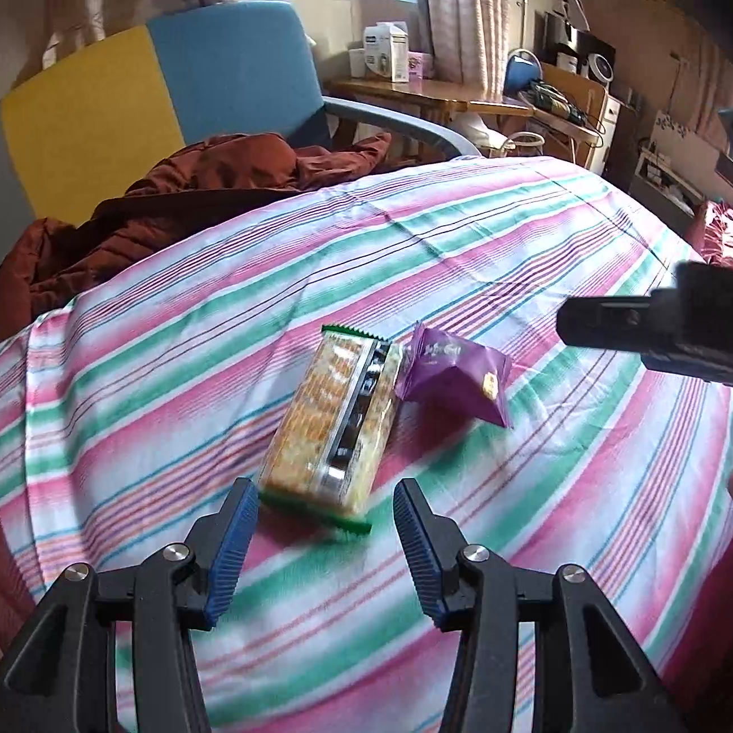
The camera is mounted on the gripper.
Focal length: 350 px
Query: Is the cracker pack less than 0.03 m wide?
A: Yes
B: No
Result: B
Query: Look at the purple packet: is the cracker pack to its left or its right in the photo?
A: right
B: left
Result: B
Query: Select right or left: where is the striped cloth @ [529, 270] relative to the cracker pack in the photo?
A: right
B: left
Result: A
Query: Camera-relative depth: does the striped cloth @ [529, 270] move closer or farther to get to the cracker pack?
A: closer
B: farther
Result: A
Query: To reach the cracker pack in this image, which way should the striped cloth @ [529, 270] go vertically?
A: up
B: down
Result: B
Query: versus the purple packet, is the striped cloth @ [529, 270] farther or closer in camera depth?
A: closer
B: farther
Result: B
